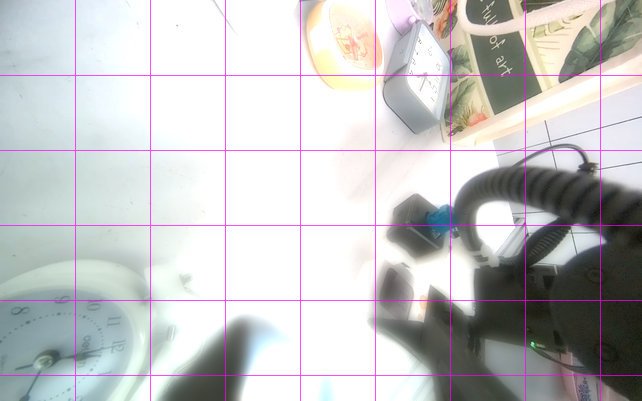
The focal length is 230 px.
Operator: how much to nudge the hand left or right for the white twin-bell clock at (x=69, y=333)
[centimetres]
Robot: left 13.0 centimeters
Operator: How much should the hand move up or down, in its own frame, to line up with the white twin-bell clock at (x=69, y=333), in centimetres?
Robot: down 1.7 centimeters
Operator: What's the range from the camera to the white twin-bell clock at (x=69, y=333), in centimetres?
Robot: ~11.2 centimeters
